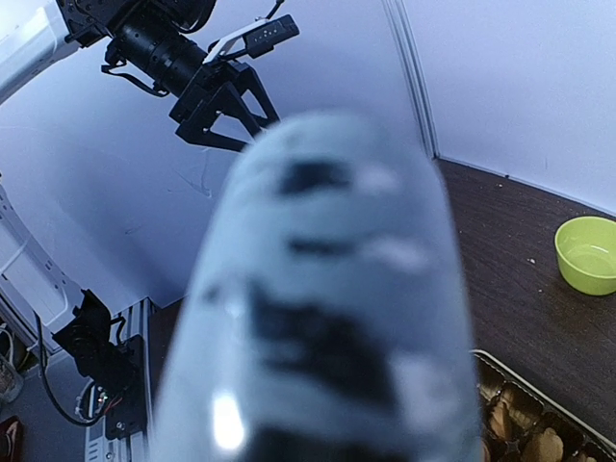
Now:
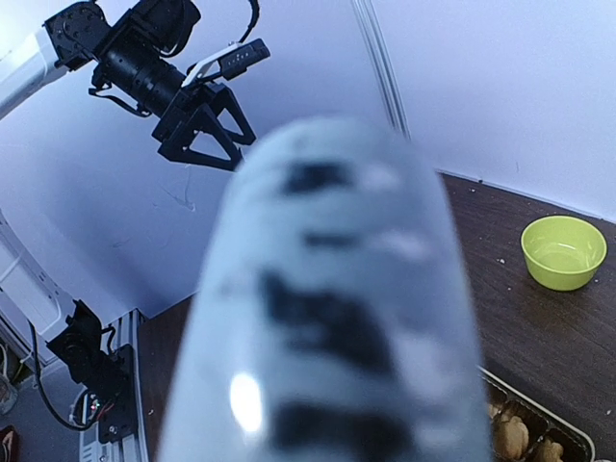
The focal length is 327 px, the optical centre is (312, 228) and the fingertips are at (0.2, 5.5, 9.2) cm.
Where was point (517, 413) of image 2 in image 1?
[551, 425]
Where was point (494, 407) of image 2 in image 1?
[526, 418]
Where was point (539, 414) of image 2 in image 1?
[576, 427]
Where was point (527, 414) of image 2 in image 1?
[563, 426]
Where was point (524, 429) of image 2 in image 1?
[559, 443]
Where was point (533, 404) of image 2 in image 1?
[570, 417]
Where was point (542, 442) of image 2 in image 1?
[576, 456]
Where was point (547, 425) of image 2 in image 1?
[583, 439]
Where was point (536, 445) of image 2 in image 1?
[570, 459]
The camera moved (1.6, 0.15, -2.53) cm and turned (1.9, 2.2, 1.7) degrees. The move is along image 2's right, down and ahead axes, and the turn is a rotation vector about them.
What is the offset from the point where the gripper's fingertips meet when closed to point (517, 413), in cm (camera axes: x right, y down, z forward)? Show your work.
Same point in image 1: (551, 425)
Lens distortion: too large to triangulate
Estimated depth ~ 19.4 cm
Right of the camera ~ 16.2 cm
Down from the camera ~ 14.6 cm
Offset = (right, down, depth) - fingertips = (16.2, 14.6, 19.4) - (0.2, 5.5, 9.2) = (16.0, 9.1, 10.2) cm
Between the fingers? no
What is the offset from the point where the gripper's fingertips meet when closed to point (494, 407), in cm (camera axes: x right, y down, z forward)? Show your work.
Same point in image 1: (526, 418)
Lens distortion: too large to triangulate
Estimated depth ~ 20.9 cm
Right of the camera ~ 14.7 cm
Down from the camera ~ 14.5 cm
Offset = (right, down, depth) - fingertips = (14.7, 14.5, 20.9) - (0.2, 5.5, 9.2) = (14.5, 9.0, 11.7) cm
Between the fingers? no
